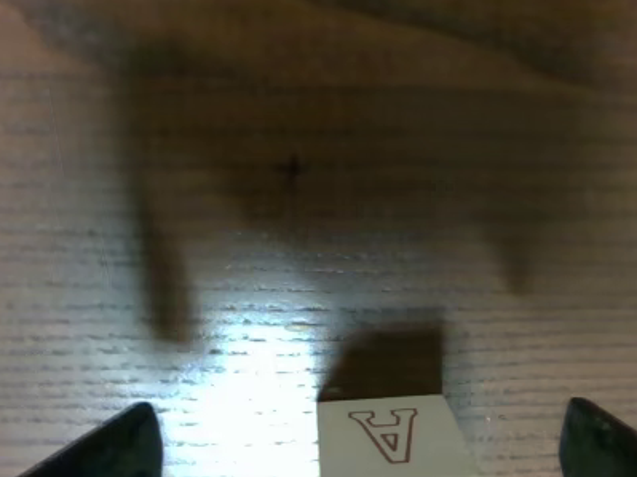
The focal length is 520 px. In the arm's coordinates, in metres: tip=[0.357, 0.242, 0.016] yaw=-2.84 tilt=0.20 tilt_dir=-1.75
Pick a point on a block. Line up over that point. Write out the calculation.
Block: at (399, 476)
Going straight down, the gripper lands at: (340, 377)
Gap right in the image ≈ 0.009 m
Gap up in the image ≈ -0.007 m
Image right, in the arm's axes = (cos(yaw), sin(yaw)) = (cos(-2.84), sin(-2.84)) = (-0.955, -0.297)
Image up, in the arm's axes = (-sin(yaw), cos(yaw)) = (0.297, -0.955)
Move = gap right × image right + gap up × image up = 0.009 × (-0.955, -0.297) + (-0.007) × (0.297, -0.955) = (-0.011, 0.004) m
Goal = tip + move = (0.357, 0.242) + (-0.011, 0.004) = (0.346, 0.246) m
Length of the move = √((-0.011)² + 0.004²) = 0.012 m
Already lined up (within 0.02 m)? 0.012 < 0.02, so yes
